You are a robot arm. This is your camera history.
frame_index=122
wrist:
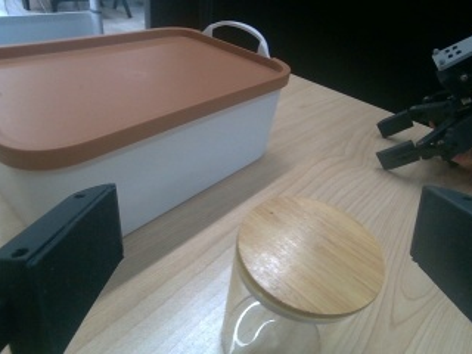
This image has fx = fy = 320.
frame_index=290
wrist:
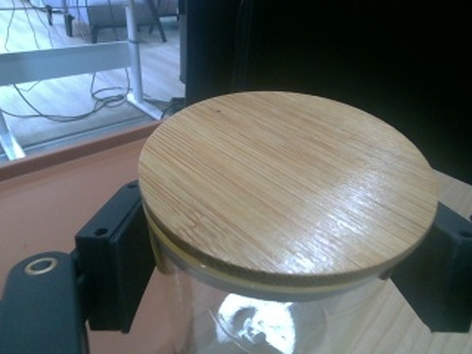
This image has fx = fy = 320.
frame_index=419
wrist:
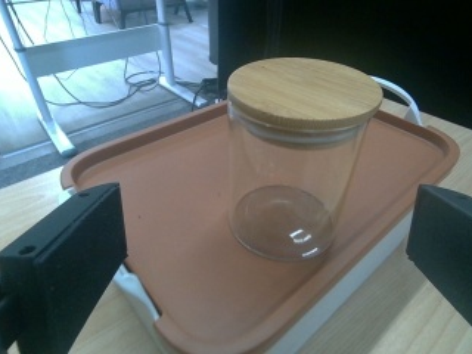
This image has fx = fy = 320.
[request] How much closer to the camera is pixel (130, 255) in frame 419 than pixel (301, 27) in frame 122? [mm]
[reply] 866 millimeters.
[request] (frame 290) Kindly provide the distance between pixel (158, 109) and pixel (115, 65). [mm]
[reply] 361 millimeters.
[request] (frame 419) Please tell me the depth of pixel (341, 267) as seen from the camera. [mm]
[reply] 154 millimeters.
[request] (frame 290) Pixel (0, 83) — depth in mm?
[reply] 1497 millimeters.
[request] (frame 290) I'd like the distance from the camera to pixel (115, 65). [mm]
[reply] 1835 millimeters.
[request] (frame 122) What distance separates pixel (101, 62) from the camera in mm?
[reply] 293 millimeters.
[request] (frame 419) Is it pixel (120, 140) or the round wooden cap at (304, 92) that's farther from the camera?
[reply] Pixel (120, 140).
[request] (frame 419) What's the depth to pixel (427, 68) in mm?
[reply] 849 millimeters.
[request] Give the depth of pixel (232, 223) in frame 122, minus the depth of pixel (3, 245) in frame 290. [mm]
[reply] 100 millimeters.
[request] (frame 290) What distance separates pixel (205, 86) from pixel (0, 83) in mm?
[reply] 957 millimeters.
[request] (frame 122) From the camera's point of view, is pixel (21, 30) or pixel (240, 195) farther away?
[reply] Pixel (21, 30).
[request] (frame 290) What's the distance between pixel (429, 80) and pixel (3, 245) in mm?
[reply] 875 millimeters.
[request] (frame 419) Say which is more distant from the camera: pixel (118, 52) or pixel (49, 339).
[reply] Pixel (118, 52).
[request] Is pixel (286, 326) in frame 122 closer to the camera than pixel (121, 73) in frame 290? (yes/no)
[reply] Yes.
